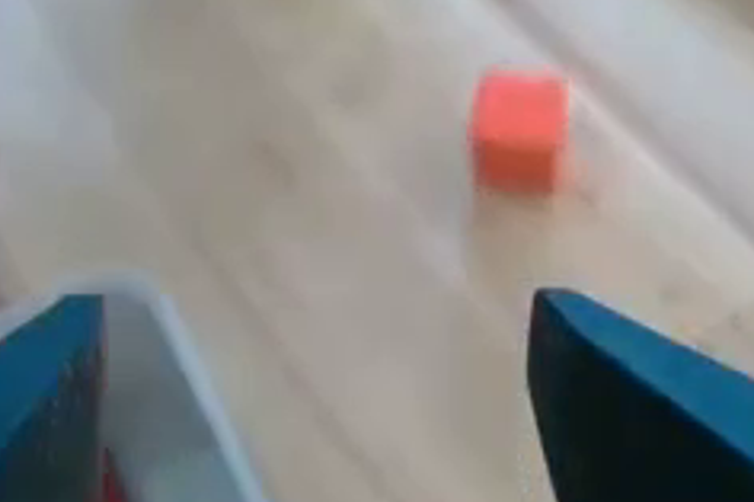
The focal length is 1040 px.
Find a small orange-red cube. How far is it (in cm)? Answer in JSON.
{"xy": [519, 100], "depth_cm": 36.5}
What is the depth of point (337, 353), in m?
0.36
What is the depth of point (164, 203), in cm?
41.8
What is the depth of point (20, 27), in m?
0.50
